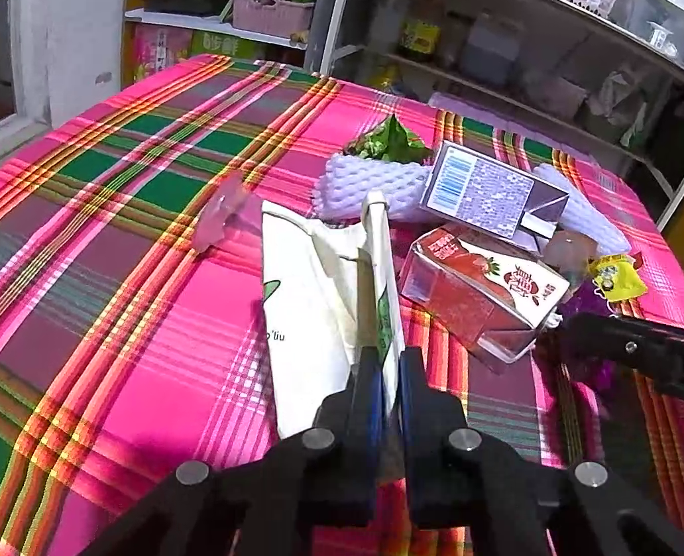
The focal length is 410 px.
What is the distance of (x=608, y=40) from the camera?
916mm

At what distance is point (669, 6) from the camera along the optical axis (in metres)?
0.647

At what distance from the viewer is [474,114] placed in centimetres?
103.1

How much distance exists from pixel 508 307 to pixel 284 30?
978 mm

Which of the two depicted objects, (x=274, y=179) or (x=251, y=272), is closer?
(x=251, y=272)

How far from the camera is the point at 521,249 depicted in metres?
0.200

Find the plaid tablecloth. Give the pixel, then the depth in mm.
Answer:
[67, 253], 185 mm

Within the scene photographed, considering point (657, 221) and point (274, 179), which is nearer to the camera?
point (274, 179)

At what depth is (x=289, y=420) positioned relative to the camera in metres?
0.137

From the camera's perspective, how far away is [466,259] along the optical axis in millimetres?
193

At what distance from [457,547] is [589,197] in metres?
0.370

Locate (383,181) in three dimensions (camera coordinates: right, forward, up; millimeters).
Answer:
(24, 237, 57)

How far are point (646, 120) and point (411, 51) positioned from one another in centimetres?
80.6

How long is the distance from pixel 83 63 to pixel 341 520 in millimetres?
1382

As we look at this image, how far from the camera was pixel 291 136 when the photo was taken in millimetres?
323

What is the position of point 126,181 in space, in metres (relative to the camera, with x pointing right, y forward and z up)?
(-0.144, 0.237, 0.060)

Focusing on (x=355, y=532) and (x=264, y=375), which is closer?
(x=355, y=532)

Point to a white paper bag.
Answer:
[319, 306]

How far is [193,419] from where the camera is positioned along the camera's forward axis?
0.143m
